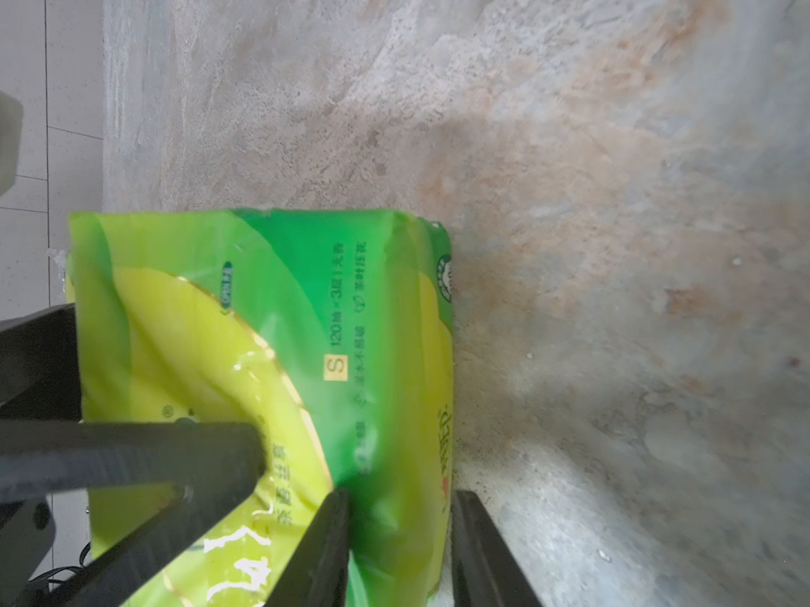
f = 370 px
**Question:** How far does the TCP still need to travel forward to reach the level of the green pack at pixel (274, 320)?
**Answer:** 29 mm

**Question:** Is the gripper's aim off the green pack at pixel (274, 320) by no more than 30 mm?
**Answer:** no

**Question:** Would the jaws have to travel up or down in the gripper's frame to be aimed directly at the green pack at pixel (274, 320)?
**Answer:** up

